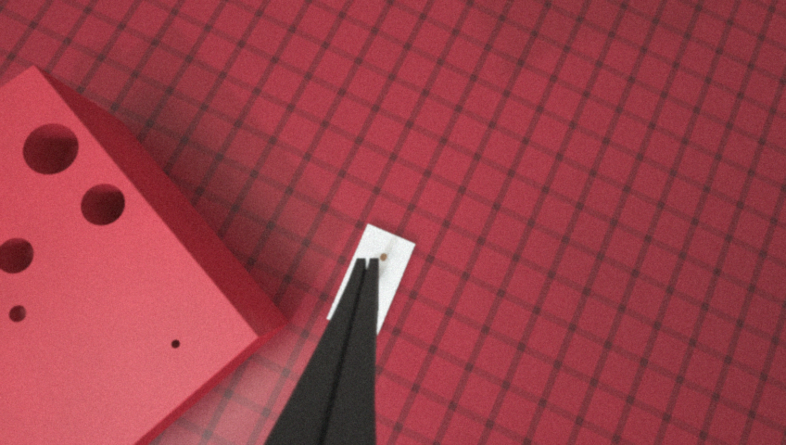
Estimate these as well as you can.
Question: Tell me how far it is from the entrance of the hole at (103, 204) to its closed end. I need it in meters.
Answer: 0.03

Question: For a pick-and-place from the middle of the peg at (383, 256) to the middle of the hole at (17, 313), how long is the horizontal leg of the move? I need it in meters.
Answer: 0.18

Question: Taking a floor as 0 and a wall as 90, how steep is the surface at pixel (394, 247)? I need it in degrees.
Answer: 0

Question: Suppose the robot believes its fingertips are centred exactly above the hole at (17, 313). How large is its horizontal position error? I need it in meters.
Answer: 0.17

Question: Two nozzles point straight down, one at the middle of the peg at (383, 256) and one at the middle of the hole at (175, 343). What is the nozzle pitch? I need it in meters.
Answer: 0.11

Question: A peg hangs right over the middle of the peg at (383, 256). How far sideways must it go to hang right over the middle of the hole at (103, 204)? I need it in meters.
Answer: 0.14

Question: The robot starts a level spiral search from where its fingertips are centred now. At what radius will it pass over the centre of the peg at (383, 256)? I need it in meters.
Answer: 0.02

